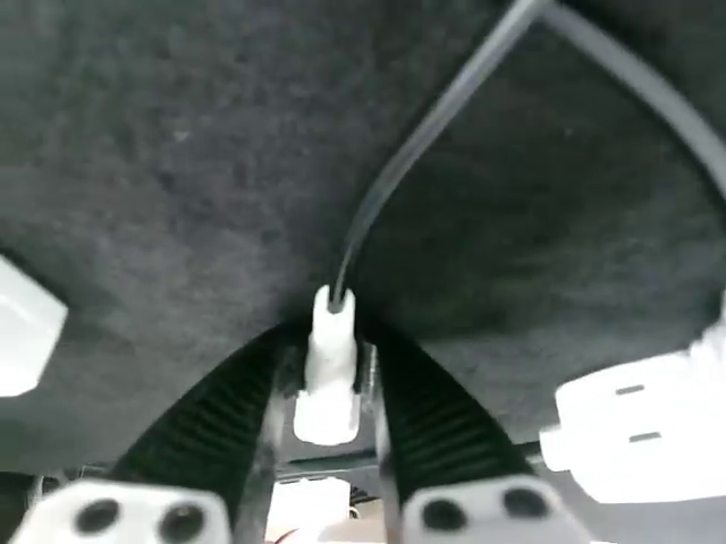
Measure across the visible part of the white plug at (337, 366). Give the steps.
Actual span ~ 1.2 cm
Opposite edges: (305, 364), (357, 368)
Span in pixels = sqrt((357 - 305)**2 + (368 - 364)**2) = 52 px
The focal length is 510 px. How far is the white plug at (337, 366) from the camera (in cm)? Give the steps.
Depth = focal length * actual span / span in pixels = 510 * 1.2 / 52 = 11.8 cm
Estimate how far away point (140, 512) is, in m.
0.07
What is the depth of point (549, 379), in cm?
13.7
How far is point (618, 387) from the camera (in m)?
0.13
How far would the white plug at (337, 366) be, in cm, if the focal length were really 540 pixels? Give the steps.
Depth = focal length * actual span / span in pixels = 540 * 1.2 / 52 = 12.5 cm
